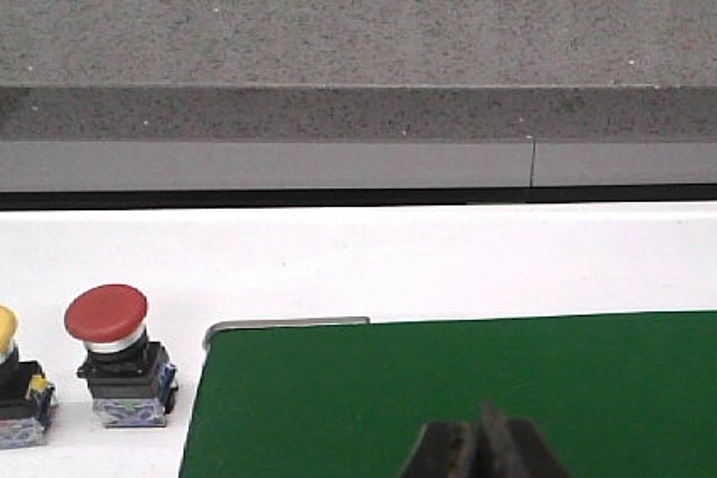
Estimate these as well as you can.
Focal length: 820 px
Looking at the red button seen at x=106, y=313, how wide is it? It's about 3.7 cm across.
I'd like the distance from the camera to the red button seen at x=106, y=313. That's 40.6 cm.
